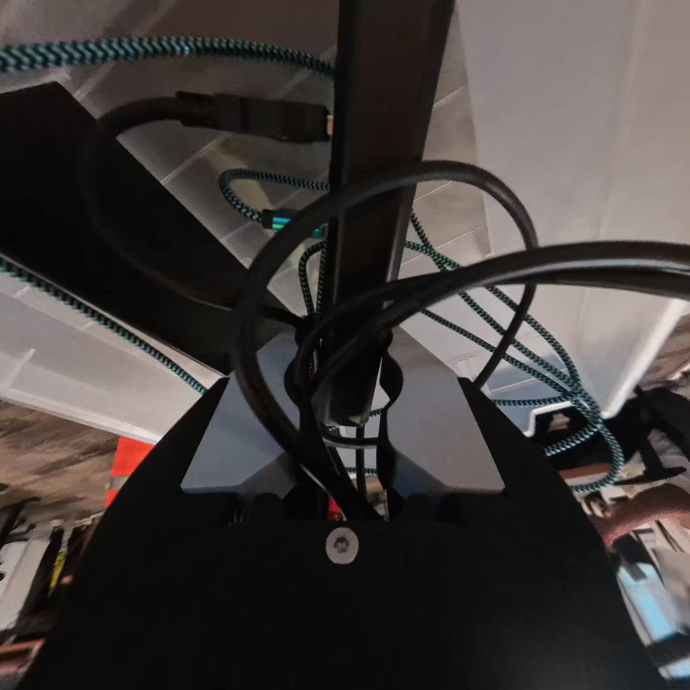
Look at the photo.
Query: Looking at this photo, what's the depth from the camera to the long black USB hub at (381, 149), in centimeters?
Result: 7.8
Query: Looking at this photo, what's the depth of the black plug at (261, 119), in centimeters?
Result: 8.4
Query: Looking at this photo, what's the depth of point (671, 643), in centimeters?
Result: 195.4
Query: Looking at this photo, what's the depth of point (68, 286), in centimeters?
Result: 8.3
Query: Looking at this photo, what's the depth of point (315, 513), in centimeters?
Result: 8.5
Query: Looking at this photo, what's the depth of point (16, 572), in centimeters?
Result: 288.7
